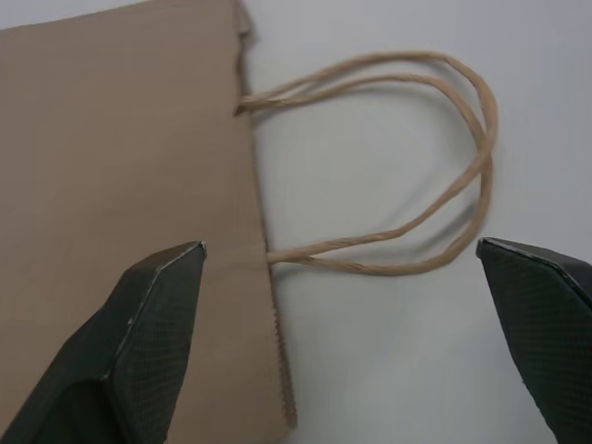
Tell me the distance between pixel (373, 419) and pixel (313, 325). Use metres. about 0.033 m
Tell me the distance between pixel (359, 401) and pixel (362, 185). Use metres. about 0.075 m
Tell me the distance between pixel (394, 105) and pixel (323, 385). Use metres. about 0.109 m
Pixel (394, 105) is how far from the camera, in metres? about 0.162 m
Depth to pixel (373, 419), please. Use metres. about 0.117 m
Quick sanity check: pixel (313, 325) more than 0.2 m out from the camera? no
